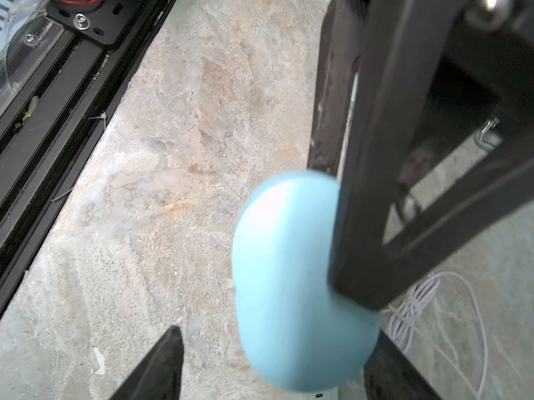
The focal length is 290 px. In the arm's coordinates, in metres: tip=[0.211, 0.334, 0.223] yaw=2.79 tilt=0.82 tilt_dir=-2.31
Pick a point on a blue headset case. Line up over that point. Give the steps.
Blue headset case: at (291, 278)
Going straight down, the gripper lands at: (267, 339)
Gap right in the image ≈ -0.007 m (measured in the arm's xy plane; from this camera angle, the point appears right of the landing spot)
Gap up in the image ≈ 0.019 m
Image right, in the arm's axes = (cos(yaw), sin(yaw)) = (cos(2.79), sin(2.79)) = (-0.939, 0.344)
Image up, in the arm's axes = (-sin(yaw), cos(yaw)) = (-0.344, -0.939)
Move = gap right × image right + gap up × image up = -0.007 × (-0.939, 0.344) + 0.019 × (-0.344, -0.939) = (0.000, -0.020) m
Target = tip + move = (0.211, 0.334) + (0.000, -0.020) = (0.211, 0.314) m
Distance to move = √(0.000² + (-0.020)²) = 0.02000 m
Lined up to begin with (within 0.02 m)? 0.02000 ≥ 0.02, so no
